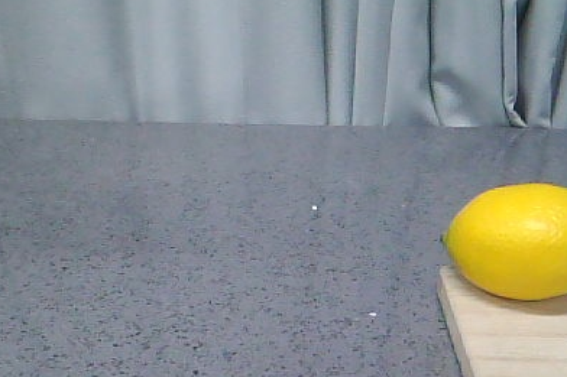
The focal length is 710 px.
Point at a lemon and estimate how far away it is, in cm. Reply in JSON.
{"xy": [530, 241], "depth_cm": 38.1}
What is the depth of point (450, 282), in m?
0.43
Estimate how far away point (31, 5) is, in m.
0.67
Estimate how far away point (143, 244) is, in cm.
50.6
